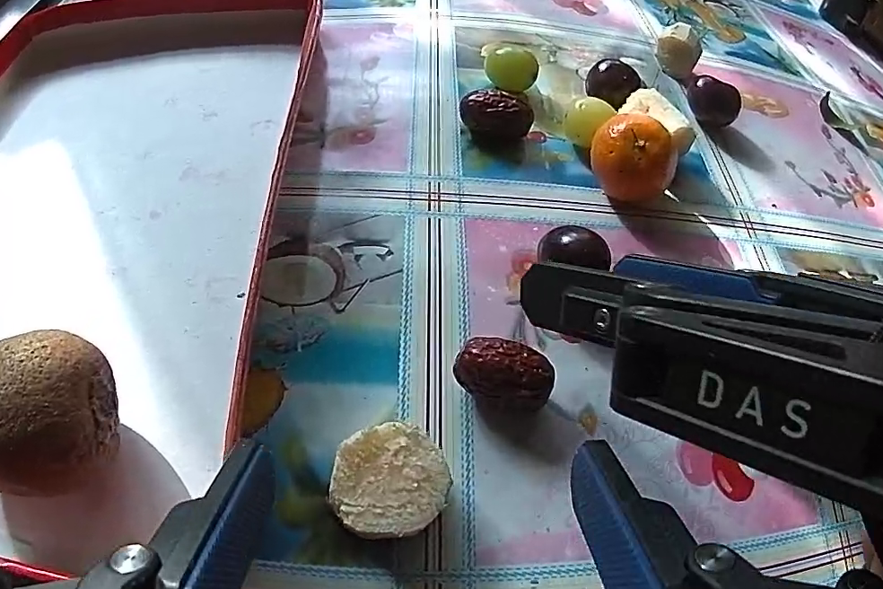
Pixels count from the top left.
Prompt: From where this photo was taken, how far away is the brown kiwi at (27, 408)? Reply in plain English.
Response: Around 11.1 centimetres.

Prompt: How far should the jaws open to grab the pale round fruit slice at (391, 476)? Reply in plain English.
Response: It's about 3.1 centimetres across.

